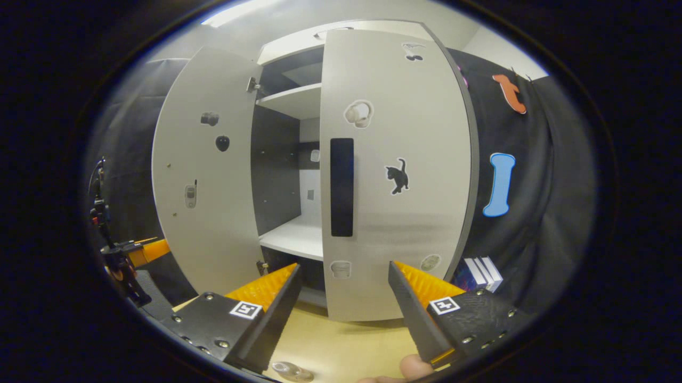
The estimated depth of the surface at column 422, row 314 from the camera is 63 millimeters.
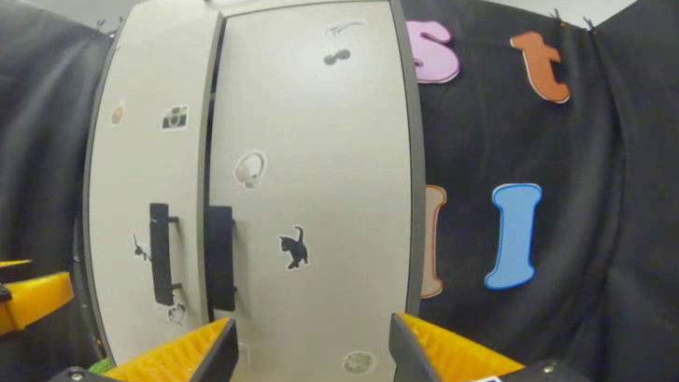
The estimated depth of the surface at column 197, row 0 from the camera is 412 millimeters.
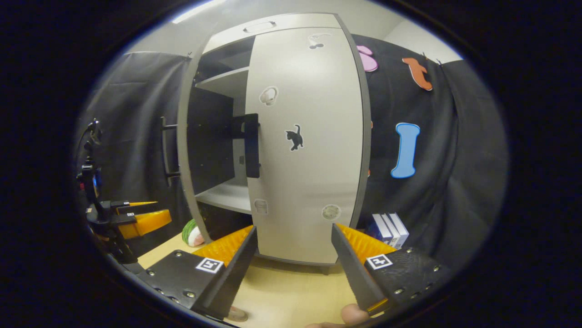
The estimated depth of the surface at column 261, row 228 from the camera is 397 millimeters.
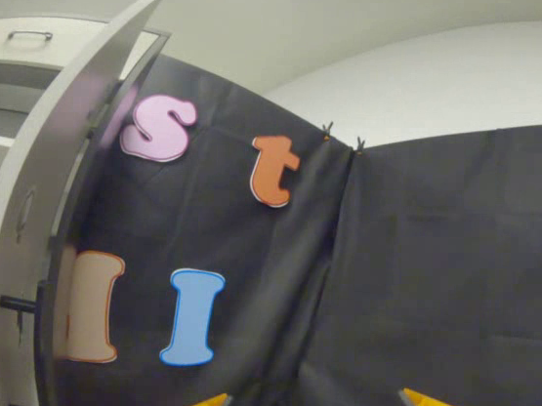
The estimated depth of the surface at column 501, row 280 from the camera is 522 millimeters.
